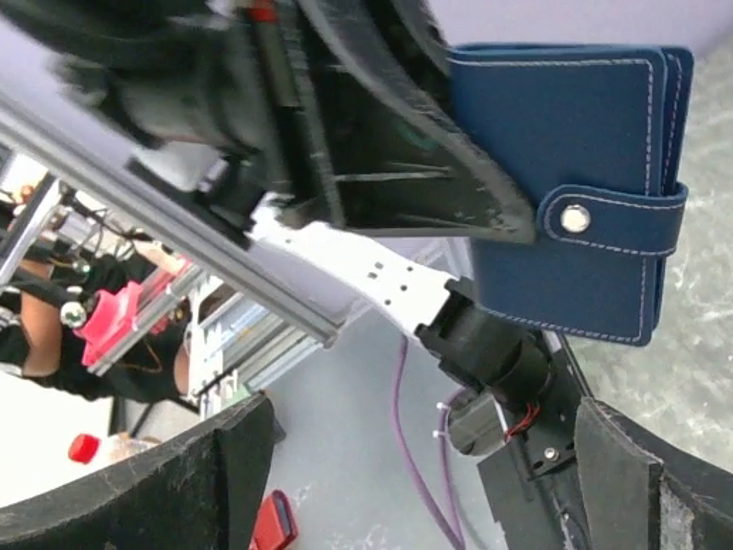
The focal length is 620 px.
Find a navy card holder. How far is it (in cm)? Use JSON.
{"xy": [572, 109], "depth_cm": 18.8}
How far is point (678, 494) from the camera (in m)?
0.08
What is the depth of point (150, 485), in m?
0.09
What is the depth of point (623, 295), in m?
0.22
